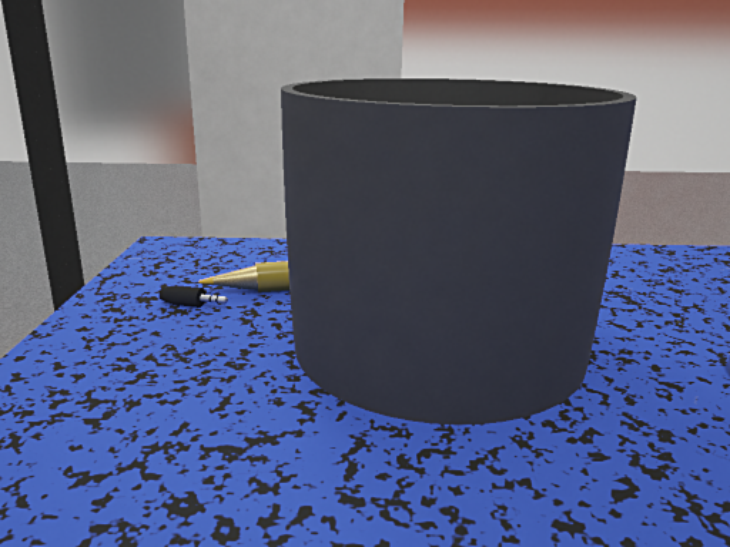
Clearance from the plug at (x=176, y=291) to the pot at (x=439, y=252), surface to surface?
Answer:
4.3 centimeters
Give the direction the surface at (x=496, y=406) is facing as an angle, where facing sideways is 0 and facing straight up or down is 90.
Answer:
3°
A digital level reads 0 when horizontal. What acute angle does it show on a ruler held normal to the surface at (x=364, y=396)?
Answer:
3°
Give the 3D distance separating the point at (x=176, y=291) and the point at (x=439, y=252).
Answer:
16.5 centimeters
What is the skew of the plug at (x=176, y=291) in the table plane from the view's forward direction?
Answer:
77°
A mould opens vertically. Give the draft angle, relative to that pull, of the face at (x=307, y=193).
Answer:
1°
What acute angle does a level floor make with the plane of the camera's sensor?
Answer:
69°
